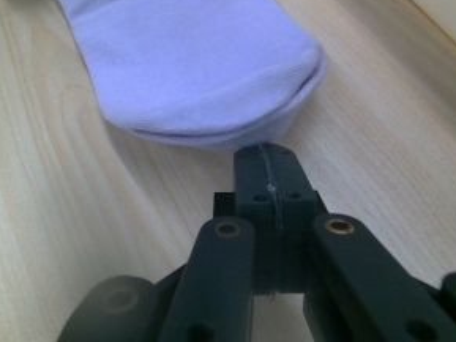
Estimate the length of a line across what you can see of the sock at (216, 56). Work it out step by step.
Real size ≈ 9.6 cm
Opposite edges: (82, 56), (322, 56)
Size in the image = 322 - 82 = 240 px
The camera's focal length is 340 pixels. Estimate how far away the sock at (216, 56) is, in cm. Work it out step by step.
Distance from the camera = focal length * real size / size in the image = 340 * 9.6 / 240 = 13.6 cm
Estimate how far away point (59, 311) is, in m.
0.11
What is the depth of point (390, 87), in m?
0.14
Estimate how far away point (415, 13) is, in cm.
14.8
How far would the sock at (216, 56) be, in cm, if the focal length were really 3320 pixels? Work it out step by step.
Distance from the camera = focal length * real size / size in the image = 3320 * 9.6 / 240 = 132.8 cm
